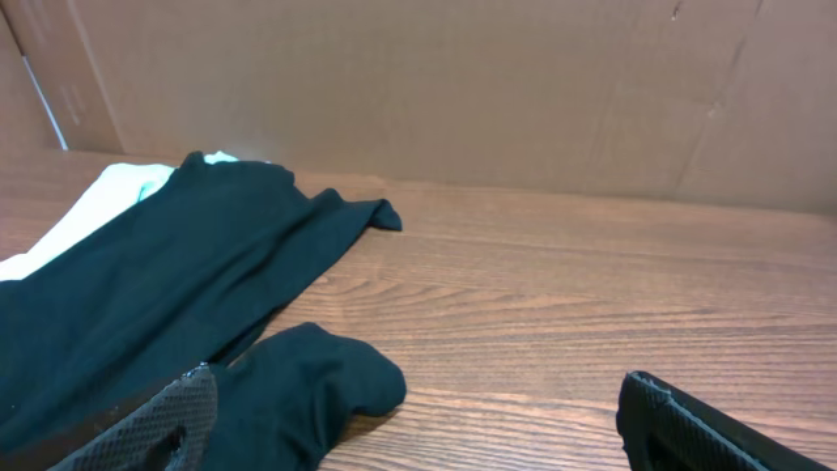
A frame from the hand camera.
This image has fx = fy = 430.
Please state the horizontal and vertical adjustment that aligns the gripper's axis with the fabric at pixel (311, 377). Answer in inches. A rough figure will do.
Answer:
The alignment correction needed for the fabric at pixel (311, 377) in the gripper's frame is 3 inches to the left and 5 inches down.
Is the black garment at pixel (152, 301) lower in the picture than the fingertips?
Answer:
No.
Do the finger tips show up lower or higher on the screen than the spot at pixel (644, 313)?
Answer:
In the picture, the finger tips appear lower than the spot at pixel (644, 313).
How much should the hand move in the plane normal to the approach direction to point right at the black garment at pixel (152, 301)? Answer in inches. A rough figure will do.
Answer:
The gripper should go 8 inches to the left and 4 inches down.
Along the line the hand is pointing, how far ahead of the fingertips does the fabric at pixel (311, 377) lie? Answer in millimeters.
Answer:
129 millimeters from the fingertips.
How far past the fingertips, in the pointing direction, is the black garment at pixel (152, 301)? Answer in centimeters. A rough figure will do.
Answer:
About 19 centimeters along the axis.
